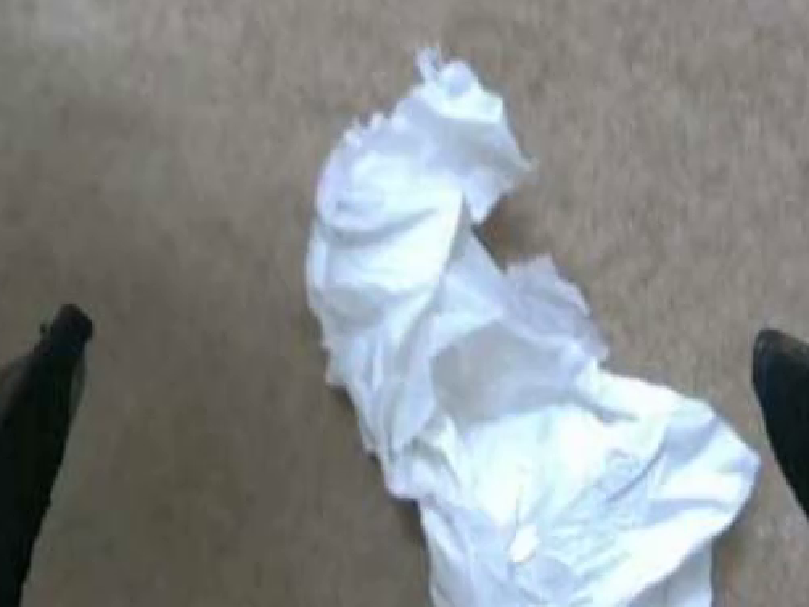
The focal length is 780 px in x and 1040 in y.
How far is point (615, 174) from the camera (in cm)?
24.1
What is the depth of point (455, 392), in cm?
19.9
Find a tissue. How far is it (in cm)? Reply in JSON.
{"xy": [525, 512], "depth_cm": 18.5}
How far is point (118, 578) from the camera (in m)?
0.200
